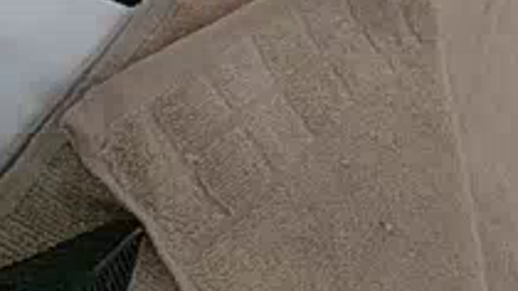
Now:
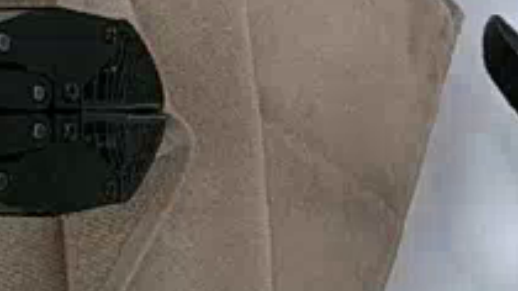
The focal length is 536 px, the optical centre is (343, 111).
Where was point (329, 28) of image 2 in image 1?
[508, 102]
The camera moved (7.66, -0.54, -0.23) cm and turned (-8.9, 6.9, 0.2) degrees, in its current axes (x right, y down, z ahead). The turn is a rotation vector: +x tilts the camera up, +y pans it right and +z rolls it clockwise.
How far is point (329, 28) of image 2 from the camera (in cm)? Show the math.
In image 1: (508, 102)
Lens distortion: small
Without the rotation = (508, 102) rotated by (8.9, -6.9, -0.2) degrees = (441, 19)
Parallax in x = 441 - 329 = 112 px
Pixels from centre = 441 - 343 = 98 px
Depth = (focal length * move right - pixels from centre * move ahead) / parallax = (536 * 7.66 - 98 * (-0.23)) / 112 = (4105.76 - (-22.54)) / 112 = 4128.3 / 112 = 36.9 cm
